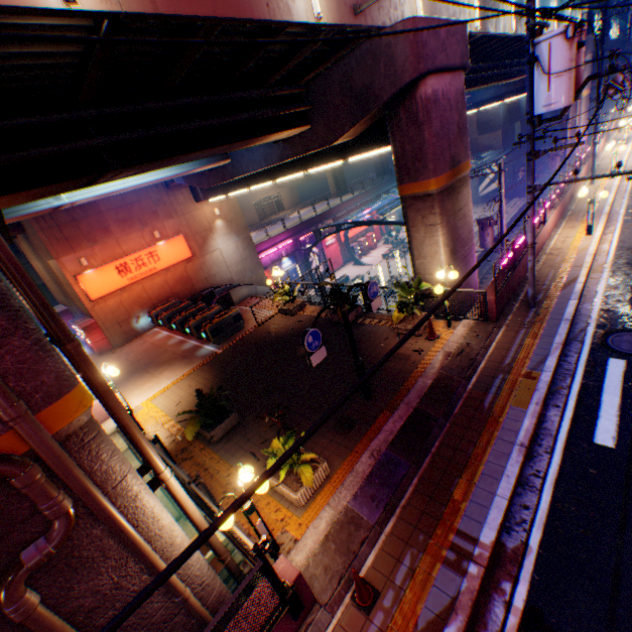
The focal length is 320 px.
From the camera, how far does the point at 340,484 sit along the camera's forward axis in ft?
24.2

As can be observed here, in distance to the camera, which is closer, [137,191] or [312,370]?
[312,370]

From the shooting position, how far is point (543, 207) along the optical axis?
573 inches

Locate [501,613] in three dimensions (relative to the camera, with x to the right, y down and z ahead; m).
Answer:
(2.91, 4.67, 5.04)

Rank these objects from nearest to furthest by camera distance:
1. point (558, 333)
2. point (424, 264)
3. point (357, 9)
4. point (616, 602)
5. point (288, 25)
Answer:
point (616, 602)
point (288, 25)
point (357, 9)
point (558, 333)
point (424, 264)

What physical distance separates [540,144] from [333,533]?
86.2 meters

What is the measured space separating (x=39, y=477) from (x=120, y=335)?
18407 mm

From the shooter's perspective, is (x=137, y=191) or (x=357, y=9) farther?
(x=137, y=191)

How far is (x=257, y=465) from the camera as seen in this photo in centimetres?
857

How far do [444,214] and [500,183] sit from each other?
8.23 meters

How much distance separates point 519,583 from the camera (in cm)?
530

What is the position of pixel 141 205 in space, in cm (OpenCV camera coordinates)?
(-1074, -682, 1990)

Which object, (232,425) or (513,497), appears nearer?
(513,497)

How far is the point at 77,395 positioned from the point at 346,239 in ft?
120

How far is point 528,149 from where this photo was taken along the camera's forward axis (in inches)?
365

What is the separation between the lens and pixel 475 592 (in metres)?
5.20

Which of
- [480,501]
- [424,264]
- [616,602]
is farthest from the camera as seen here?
[424,264]

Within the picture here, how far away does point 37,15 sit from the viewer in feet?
13.5

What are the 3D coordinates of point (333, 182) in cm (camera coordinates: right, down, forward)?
(274, -2142, 5196)

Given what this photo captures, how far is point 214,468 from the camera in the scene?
8912 mm

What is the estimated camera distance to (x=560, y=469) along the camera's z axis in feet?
21.8

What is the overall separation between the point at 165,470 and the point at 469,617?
5401 millimetres

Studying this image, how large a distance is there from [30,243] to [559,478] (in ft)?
91.7
